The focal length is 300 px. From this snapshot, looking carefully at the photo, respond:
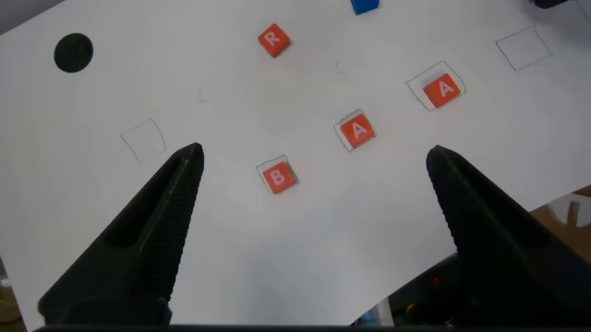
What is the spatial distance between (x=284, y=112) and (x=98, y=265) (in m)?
0.328

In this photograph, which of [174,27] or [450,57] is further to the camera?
[174,27]

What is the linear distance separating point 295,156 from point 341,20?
19.0 centimetres

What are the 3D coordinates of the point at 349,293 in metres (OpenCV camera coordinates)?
(0.071, 0.153, 0.353)

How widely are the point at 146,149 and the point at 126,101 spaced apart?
7.5cm

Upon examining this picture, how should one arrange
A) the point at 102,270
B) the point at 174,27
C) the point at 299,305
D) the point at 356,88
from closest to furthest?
the point at 102,270
the point at 299,305
the point at 356,88
the point at 174,27

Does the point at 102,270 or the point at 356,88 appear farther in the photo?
the point at 356,88

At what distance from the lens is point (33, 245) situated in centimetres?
39.4

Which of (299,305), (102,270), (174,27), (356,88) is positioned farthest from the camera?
(174,27)

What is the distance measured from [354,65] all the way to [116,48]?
0.330m

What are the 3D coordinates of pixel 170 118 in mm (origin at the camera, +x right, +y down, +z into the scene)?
(-160, -62, 398)

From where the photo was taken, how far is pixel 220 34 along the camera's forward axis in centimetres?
40.4

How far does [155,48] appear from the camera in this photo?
41.1 cm

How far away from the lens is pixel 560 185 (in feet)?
1.143

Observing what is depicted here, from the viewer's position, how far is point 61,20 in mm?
428

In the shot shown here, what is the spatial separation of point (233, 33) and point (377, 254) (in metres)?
0.342

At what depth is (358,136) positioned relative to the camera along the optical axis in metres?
0.362

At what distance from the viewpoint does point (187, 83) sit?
1.315 ft

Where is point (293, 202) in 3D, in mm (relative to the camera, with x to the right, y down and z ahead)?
(4, 47, 371)

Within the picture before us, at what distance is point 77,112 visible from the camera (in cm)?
41.1

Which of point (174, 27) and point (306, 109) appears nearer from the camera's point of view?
point (306, 109)

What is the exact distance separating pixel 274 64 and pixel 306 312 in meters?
0.314

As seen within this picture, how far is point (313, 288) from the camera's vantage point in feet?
1.170
